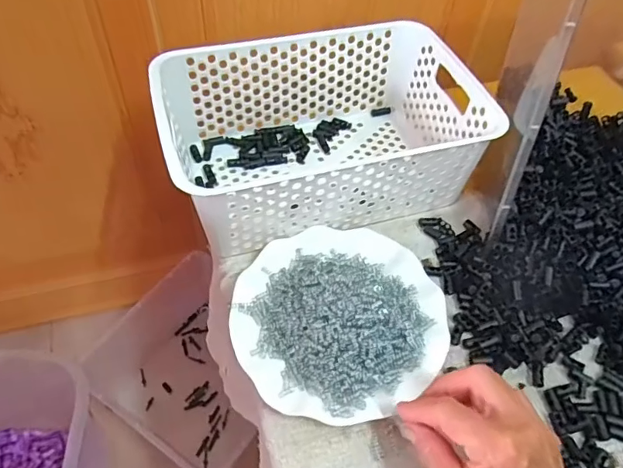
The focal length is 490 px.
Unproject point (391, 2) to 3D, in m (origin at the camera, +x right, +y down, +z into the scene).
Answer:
(0.104, -0.300, 0.639)

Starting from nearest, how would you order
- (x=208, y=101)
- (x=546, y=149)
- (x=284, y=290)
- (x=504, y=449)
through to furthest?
(x=504, y=449) < (x=284, y=290) < (x=546, y=149) < (x=208, y=101)

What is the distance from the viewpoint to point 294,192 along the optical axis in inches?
16.81

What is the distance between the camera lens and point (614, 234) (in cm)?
44.9

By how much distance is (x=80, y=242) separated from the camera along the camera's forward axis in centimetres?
80.5

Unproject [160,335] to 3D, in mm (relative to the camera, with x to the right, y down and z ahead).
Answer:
(-287, 194, 938)

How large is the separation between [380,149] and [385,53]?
0.111m

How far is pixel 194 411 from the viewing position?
0.872m

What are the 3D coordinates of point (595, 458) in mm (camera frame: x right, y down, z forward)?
(216, 171, 376)

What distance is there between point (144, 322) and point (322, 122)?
1.814 ft

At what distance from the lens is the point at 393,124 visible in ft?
2.013

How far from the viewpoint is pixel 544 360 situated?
0.425 m

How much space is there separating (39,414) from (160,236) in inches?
14.63

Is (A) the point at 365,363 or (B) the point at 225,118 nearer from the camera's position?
(A) the point at 365,363

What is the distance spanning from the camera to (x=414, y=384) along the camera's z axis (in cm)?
39.1

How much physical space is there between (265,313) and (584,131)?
39.1 cm

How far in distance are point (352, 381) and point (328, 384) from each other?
20mm

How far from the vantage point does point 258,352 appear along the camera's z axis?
0.408 meters

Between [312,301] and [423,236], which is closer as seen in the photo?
[312,301]

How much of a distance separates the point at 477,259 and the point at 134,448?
2.103ft

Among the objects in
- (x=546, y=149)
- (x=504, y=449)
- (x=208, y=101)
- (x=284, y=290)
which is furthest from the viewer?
(x=208, y=101)

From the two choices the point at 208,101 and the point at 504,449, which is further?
the point at 208,101

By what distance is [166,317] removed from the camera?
94.3 centimetres
